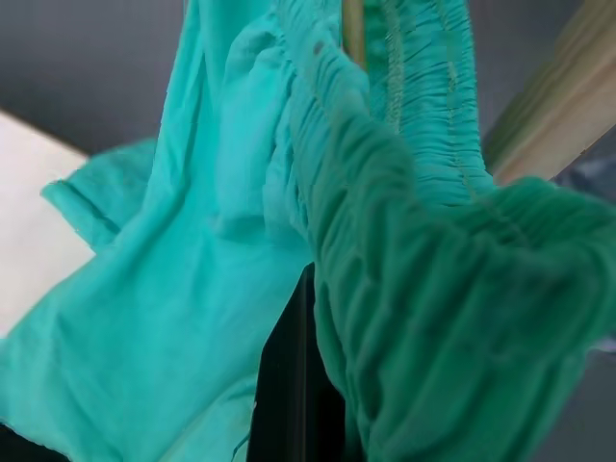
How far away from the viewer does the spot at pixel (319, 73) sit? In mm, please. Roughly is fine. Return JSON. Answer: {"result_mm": 94}
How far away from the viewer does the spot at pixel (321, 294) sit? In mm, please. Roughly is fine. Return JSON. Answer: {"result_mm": 72}
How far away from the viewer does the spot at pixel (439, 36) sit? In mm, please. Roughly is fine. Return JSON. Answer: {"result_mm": 112}
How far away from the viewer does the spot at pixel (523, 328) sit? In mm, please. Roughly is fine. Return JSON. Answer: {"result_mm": 65}
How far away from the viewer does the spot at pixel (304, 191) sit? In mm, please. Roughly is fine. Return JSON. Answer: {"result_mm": 90}
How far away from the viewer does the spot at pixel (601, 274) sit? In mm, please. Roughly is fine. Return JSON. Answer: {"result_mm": 68}
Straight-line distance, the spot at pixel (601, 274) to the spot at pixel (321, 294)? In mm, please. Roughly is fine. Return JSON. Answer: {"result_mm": 51}
